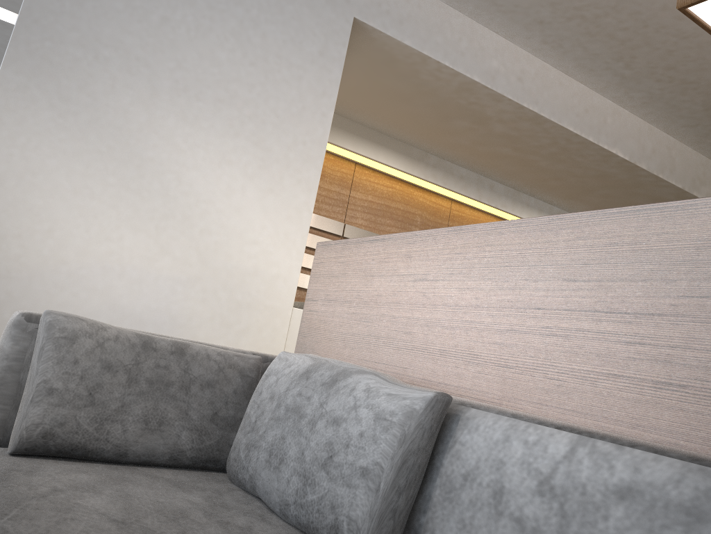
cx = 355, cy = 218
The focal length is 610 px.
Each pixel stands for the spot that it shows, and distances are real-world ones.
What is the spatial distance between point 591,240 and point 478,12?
2360 mm

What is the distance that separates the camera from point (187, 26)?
95.3 inches

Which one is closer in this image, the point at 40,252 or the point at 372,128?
the point at 40,252

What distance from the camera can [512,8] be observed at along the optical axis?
3105mm

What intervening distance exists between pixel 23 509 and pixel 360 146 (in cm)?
336

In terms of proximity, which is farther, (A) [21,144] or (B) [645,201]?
(B) [645,201]

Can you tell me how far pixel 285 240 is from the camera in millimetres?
2568

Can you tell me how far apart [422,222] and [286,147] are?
7.11 ft

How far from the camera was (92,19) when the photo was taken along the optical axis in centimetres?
224

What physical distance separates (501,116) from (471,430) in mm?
2828

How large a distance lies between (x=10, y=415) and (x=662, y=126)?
401 centimetres

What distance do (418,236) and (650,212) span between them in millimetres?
640

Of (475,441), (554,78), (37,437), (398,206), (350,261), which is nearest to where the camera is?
(475,441)

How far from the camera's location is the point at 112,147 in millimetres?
2231

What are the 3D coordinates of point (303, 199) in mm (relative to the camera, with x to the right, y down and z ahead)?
(-222, -80, 2630)

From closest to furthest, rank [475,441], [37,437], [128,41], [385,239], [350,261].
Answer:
[475,441]
[37,437]
[385,239]
[350,261]
[128,41]

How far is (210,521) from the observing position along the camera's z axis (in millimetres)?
1055

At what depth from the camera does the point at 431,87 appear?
3.41 meters

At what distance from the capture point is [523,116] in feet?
11.6

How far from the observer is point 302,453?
115 cm

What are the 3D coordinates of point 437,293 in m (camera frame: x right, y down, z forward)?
(0.19, 0.18, 1.45)

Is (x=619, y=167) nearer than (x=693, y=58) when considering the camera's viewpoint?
No

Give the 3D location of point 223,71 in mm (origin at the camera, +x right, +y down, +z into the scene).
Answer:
(-535, -596, 2485)
